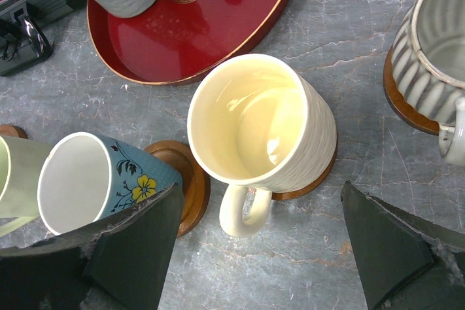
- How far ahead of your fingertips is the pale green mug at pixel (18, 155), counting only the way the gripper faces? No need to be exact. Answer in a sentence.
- The axial distance from the jaws to the pale green mug at pixel (18, 155) is 4 inches.
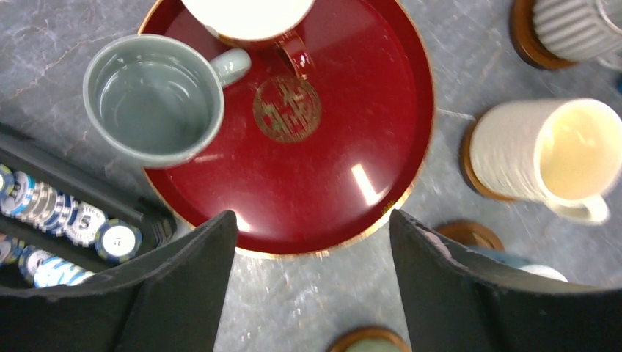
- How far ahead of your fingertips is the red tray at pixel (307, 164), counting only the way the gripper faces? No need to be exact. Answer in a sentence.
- The axial distance from the jaws to the red tray at pixel (307, 164) is 6 inches.
